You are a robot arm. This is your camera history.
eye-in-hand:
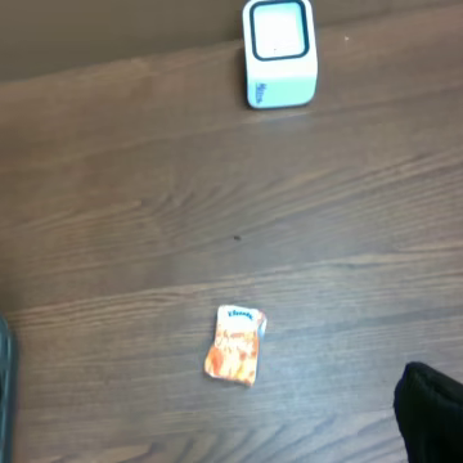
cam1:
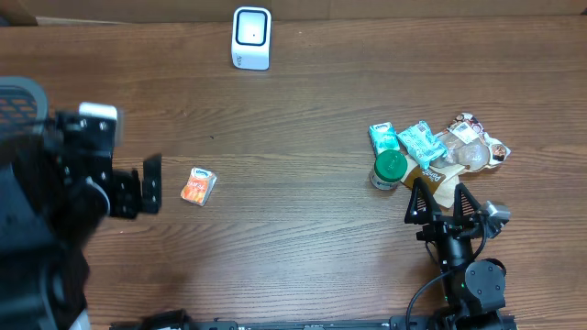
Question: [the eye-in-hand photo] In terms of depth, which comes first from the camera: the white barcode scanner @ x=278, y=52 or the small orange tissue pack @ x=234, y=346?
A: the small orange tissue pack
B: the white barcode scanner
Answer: A

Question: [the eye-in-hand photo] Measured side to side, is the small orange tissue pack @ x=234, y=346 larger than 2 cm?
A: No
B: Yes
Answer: B

